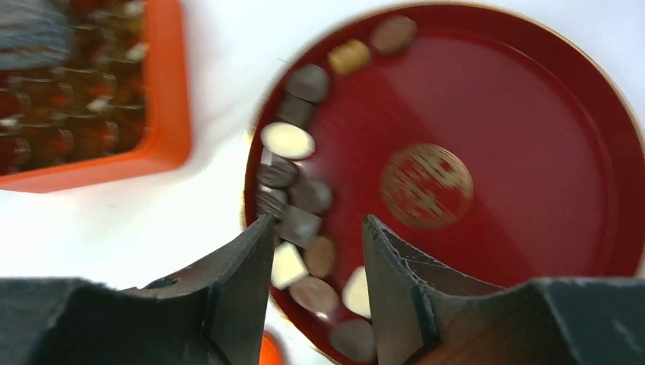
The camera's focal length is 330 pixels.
[request] Which half of the photo could you skip when looking for the part of the orange box at <162, 151>, left or right?
[reply] Right.
[request] Which direction of camera yaw, right or left, would take the orange box at <162, 151> farther from the middle of the image?
[reply] Right.
